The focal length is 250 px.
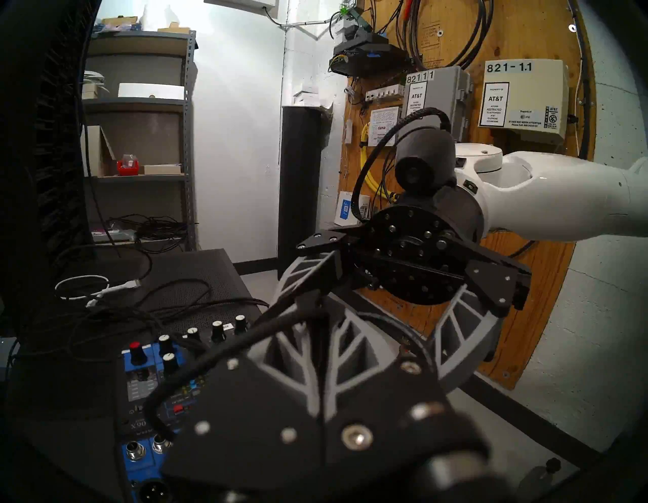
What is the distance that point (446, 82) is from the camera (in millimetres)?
741

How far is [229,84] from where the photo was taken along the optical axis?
1451mm

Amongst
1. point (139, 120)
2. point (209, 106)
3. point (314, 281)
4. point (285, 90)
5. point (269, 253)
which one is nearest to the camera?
point (314, 281)

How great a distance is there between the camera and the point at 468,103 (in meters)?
0.775

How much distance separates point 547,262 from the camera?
0.689 meters

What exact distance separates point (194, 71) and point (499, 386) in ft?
7.176

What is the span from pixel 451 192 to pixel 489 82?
2.522 feet

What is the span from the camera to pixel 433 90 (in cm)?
79.1

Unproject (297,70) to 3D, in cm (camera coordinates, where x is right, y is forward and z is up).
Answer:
(-18.1, 159.0, 125.0)

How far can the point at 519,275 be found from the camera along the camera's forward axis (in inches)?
4.94

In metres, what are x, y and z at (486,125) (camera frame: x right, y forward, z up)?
(0.504, 0.683, 0.384)

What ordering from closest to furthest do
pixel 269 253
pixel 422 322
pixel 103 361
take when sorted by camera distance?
pixel 103 361 < pixel 422 322 < pixel 269 253

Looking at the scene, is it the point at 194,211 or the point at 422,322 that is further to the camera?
the point at 194,211

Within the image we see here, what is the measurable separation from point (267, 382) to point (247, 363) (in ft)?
0.035

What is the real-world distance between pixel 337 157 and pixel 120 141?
4.325 feet

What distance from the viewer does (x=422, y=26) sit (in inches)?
35.27

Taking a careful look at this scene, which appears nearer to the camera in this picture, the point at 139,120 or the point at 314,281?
the point at 314,281

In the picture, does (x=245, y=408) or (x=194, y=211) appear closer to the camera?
(x=245, y=408)

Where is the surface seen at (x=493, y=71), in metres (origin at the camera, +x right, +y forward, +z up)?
(0.519, 0.620, 0.542)

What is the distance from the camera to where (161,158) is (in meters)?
1.381

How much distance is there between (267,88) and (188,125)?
67.5 centimetres

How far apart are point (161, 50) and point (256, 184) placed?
100.3 centimetres

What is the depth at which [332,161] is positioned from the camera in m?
1.617
